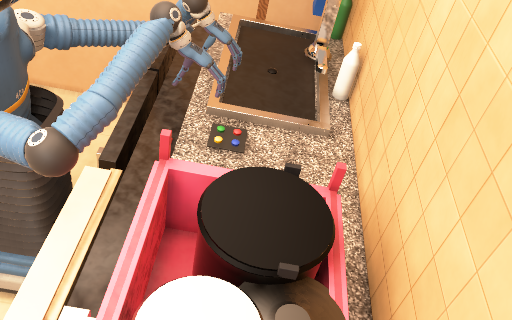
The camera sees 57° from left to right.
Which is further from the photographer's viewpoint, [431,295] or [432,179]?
[432,179]

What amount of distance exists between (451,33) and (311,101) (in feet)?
2.92

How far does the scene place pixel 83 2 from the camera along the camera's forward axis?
2.82 m

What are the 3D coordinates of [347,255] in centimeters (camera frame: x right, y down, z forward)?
(26.9, 28.0, 139.8)

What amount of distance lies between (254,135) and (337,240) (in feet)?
2.36

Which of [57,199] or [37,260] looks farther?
[57,199]

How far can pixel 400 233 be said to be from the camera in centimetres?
117.1

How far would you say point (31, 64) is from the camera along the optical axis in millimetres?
3134

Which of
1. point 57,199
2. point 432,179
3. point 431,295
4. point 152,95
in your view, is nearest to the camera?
point 431,295

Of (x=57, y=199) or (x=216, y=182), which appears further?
(x=57, y=199)

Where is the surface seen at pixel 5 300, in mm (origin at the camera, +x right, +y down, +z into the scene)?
(-1097, 615, 2085)

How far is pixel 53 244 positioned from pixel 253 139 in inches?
29.31

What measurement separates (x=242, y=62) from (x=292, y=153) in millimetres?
590

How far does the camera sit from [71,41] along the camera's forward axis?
180.2cm

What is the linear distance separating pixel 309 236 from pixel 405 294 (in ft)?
0.88

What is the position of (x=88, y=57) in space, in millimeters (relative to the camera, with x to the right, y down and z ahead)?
(-1077, -659, 3061)

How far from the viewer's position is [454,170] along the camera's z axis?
0.95m

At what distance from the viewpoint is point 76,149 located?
1095 mm

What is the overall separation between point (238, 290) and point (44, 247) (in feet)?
2.26

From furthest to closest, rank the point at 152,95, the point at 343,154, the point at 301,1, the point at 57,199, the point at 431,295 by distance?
the point at 301,1 → the point at 152,95 → the point at 57,199 → the point at 343,154 → the point at 431,295

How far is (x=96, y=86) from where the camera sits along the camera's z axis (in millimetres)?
1129

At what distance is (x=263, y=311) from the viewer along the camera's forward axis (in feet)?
3.03

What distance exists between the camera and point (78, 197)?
4.883 feet
